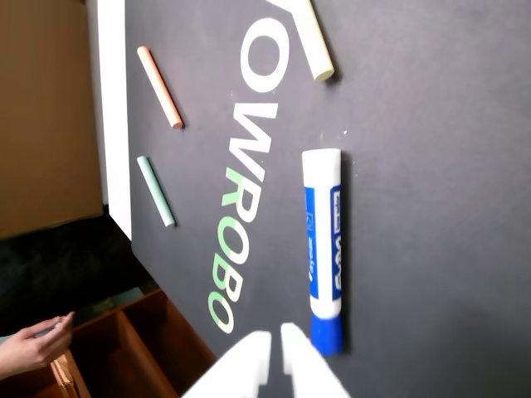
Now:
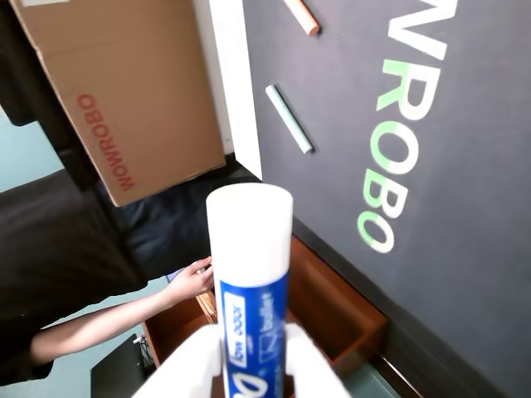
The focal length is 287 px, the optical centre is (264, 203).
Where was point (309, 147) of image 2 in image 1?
[171, 221]
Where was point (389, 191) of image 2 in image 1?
[230, 277]
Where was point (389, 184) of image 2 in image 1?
[230, 271]
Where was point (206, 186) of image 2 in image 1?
[78, 233]
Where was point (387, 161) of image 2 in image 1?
[229, 250]
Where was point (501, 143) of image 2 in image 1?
[298, 256]
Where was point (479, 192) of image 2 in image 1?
[287, 292]
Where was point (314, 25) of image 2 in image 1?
[178, 121]
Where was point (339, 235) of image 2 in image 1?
[194, 310]
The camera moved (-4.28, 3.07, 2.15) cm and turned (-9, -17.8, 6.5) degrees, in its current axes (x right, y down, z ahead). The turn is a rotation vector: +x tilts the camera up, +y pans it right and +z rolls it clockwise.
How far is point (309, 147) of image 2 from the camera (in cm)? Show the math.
In image 1: (171, 221)
Lens distortion: small
With the camera's turn undone = (171, 221) rotated by (9, 17.8, -6.5) degrees = (263, 181)
Parallax in x = 263 − 309 = -46 px
Pixels from centre = 263 − 264 = -1 px
Depth = (focal length × move right − pixels from centre × move ahead) ÷ parallax = (287 × (-4.28) − (-1) × 2.15) ÷ (-46) = (-1228.36 − (-2.15)) ÷ (-46) = -1226.21 ÷ (-46) = 26.7 cm
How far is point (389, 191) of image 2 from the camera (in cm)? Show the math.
In image 1: (230, 277)
Lens distortion: small
With the camera's turn undone = (230, 277) rotated by (9, 17.8, -6.5) degrees = (326, 229)
Parallax in x = 326 − 389 = -63 px
Pixels from centre = 326 − 264 = 62 px
Depth = (focal length × move right − pixels from centre × move ahead) ÷ parallax = (287 × (-4.28) − 62 × 2.15) ÷ (-63) = (-1228.36 − 133.3) ÷ (-63) = -1361.66 ÷ (-63) = 21.6 cm
